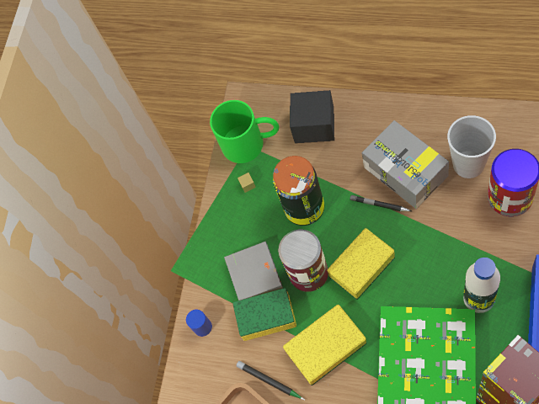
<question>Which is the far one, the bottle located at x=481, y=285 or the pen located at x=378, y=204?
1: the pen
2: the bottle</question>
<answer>1</answer>
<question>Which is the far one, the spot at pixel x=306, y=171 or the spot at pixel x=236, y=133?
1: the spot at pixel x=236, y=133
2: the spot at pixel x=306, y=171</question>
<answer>1</answer>
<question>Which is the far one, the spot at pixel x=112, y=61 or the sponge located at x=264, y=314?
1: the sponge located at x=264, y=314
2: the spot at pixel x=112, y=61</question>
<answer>2</answer>
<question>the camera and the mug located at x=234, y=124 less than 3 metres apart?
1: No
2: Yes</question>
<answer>2</answer>
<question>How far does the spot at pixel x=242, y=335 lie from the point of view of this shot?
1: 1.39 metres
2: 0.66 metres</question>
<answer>1</answer>
